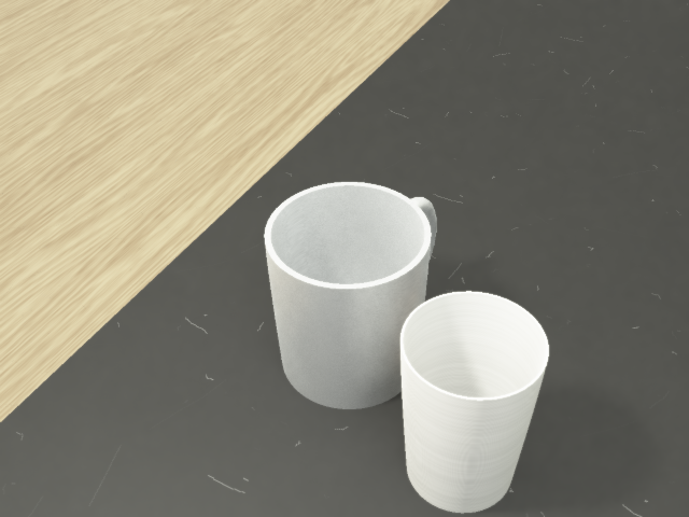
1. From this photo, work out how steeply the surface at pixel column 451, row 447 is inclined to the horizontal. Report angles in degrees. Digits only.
87
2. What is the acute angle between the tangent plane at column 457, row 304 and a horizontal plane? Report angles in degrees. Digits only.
88
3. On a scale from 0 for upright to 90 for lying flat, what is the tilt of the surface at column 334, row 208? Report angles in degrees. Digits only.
1
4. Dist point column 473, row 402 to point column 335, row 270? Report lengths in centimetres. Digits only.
18.6
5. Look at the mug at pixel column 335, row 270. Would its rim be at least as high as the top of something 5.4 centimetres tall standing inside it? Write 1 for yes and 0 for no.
1
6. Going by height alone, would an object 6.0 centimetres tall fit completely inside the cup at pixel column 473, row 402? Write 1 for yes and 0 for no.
1
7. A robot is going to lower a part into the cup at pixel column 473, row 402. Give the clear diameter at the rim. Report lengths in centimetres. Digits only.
7.0
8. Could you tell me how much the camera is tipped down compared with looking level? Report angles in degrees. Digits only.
42
